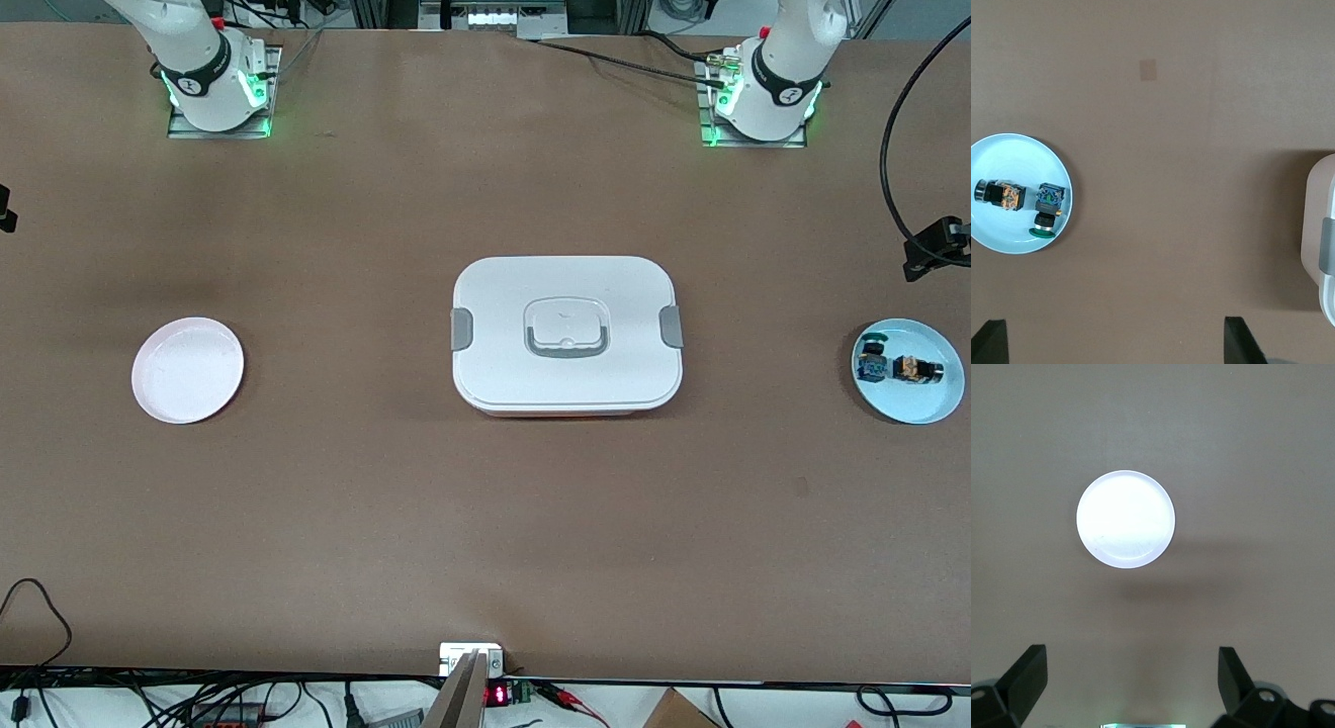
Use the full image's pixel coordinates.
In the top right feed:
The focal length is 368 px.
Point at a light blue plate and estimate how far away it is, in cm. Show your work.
Location: (987, 159)
Edges: (1011, 133), (1011, 253)
Span in the image = 253 - 133 = 120 px
Real span ≈ 18.4 cm
Distance from the camera = focal length * real span / span in the image = 368 * 18.4 / 120 = 56.4 cm
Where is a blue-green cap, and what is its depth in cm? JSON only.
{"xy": [1049, 211], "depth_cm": 53.8}
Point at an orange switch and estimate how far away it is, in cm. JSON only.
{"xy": [999, 194], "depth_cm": 53.6}
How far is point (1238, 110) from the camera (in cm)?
53.5
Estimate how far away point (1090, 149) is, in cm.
55.2
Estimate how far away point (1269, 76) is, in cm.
52.6
